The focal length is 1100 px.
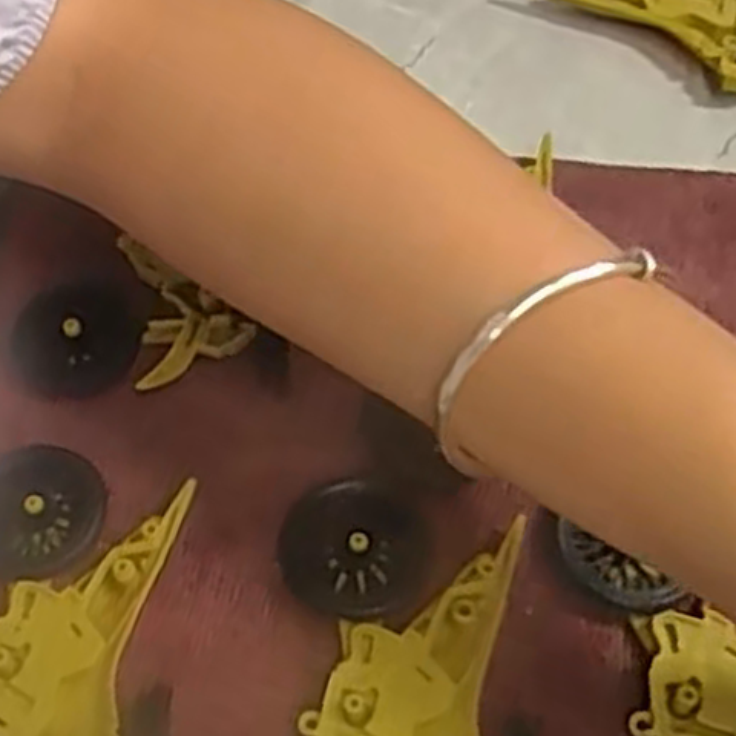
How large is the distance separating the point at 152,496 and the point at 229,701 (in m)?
0.06

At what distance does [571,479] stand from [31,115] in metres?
0.14

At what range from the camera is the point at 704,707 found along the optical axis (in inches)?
10.66

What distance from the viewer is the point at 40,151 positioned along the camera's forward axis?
0.26 metres

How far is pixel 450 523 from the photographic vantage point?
11.56 inches

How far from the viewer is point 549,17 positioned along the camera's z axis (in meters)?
0.40

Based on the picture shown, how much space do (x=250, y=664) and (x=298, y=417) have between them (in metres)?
0.07

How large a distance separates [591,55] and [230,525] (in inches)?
8.56

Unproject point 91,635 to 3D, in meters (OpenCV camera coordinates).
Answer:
(-0.069, 0.066, 0.268)

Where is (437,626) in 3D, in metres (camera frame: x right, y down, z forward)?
(0.016, 0.063, 0.276)

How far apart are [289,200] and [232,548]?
0.10m

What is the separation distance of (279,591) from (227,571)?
1.5cm

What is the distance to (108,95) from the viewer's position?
0.25 m

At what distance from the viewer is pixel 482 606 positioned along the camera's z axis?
0.28 meters

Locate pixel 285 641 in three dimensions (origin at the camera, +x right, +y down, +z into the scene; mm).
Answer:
(-21, 69, 278)

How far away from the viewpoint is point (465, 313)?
22.5cm

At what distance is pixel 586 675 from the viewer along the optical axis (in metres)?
0.28

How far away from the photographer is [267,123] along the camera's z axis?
0.786 ft
